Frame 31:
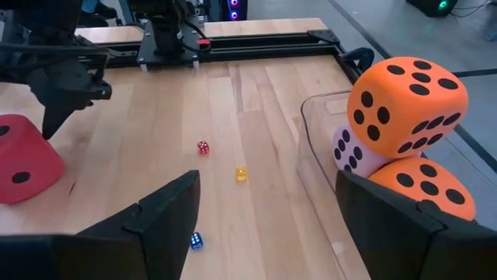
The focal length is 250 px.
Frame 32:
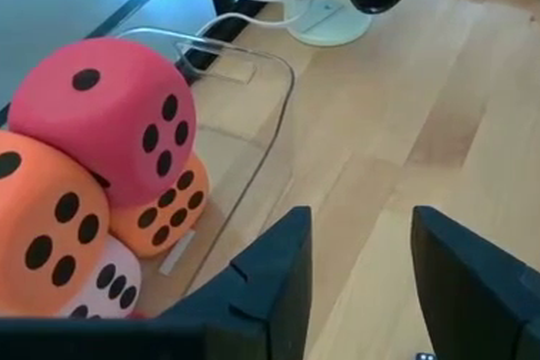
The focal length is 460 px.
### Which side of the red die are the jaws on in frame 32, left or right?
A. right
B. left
A

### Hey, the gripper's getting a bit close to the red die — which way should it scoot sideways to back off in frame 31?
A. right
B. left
A

